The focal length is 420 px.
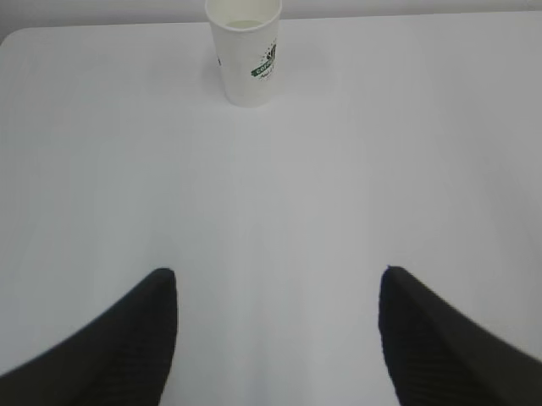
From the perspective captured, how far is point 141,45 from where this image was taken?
0.588m

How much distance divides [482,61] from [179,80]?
0.397 m

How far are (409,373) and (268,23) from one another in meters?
0.388

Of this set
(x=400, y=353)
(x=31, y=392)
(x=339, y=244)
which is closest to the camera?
(x=31, y=392)

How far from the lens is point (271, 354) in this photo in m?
0.332

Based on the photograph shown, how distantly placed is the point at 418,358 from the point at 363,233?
312 millimetres

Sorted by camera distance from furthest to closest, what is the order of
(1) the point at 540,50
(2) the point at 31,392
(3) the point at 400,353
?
(1) the point at 540,50 → (3) the point at 400,353 → (2) the point at 31,392

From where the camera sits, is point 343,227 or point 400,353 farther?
point 343,227

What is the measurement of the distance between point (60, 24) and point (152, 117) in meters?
0.283

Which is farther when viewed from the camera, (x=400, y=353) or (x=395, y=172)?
(x=395, y=172)

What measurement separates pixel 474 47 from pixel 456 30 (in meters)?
0.046

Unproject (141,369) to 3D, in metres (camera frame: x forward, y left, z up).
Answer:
(0.088, 0.027, -0.038)

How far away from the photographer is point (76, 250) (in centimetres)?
39.3

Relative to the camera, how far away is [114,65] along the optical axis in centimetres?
56.1

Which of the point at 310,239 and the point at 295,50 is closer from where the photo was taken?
the point at 310,239

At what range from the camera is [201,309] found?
35.5cm

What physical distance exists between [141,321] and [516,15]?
0.710m

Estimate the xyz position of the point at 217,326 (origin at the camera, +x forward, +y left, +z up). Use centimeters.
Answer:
(34.7, 4.5, -11.4)

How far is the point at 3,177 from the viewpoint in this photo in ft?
1.469

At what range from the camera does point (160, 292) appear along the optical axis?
103mm

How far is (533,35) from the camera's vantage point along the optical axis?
58.3cm

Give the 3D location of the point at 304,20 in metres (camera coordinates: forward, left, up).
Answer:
(0.620, -0.049, 0.250)

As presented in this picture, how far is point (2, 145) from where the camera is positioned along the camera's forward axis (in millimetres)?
476
